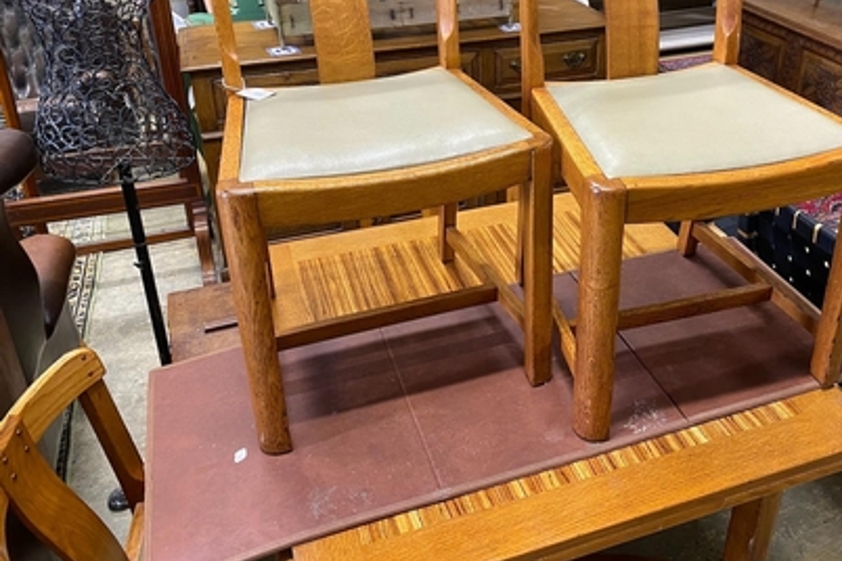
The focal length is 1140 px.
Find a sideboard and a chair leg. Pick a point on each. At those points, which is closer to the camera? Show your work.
Sideboard: at (392, 55), depth ≈ 314.1 cm
Chair leg: at (597, 308), depth ≈ 196.8 cm
Depths: 196.8 < 314.1
Answer: chair leg
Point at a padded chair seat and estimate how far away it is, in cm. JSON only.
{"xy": [694, 122], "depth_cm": 208.0}
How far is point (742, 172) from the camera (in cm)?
196.8
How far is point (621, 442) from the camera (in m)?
2.04
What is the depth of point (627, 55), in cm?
234.2
